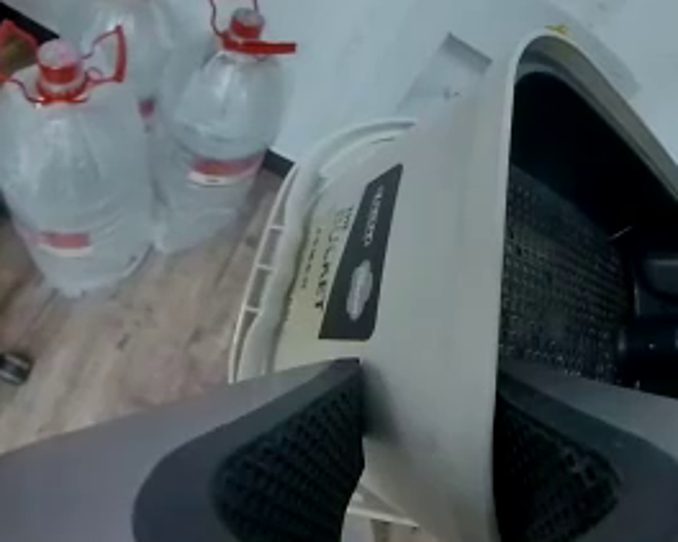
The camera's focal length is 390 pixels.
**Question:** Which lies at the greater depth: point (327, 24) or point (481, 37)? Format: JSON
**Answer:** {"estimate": "point (327, 24)"}

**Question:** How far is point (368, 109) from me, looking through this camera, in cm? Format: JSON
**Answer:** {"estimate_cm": 57.1}

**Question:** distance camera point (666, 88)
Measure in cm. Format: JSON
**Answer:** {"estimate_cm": 55.2}

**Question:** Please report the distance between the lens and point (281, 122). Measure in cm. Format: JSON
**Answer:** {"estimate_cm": 77.7}

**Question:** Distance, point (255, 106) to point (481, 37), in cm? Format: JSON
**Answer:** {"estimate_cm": 43.4}

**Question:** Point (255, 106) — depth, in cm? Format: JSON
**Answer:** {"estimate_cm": 66.5}

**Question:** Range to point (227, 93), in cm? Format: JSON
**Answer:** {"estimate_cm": 62.0}

